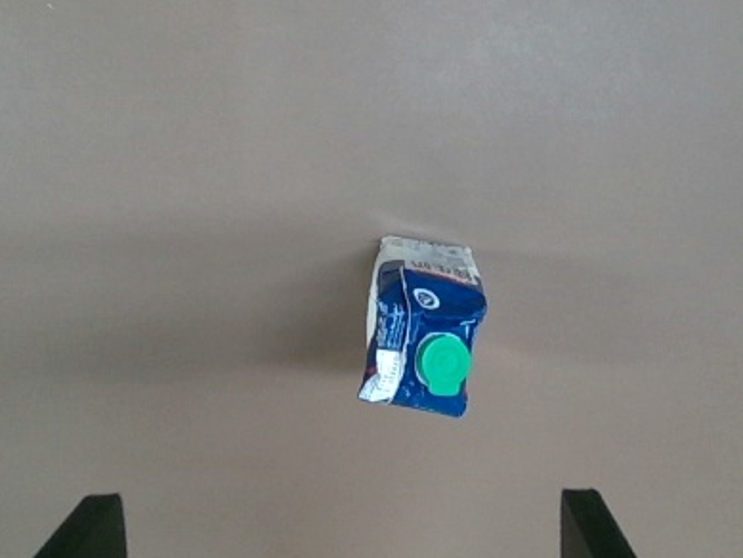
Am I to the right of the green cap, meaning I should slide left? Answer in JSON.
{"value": false}

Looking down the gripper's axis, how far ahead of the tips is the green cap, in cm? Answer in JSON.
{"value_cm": 26.3}

